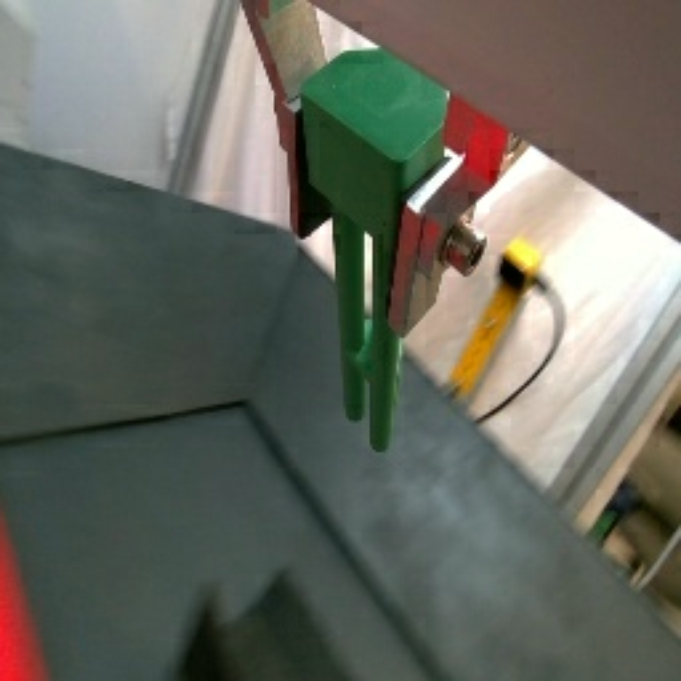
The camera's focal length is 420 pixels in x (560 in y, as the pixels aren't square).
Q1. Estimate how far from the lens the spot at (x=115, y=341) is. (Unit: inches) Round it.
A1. 18 inches

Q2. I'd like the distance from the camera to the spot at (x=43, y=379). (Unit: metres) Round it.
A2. 0.39 metres

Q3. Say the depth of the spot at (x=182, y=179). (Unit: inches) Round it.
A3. 40 inches

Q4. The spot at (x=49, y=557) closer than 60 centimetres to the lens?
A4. yes

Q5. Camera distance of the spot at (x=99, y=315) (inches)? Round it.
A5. 17 inches

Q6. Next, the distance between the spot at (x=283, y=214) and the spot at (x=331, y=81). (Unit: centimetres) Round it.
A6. 97 centimetres

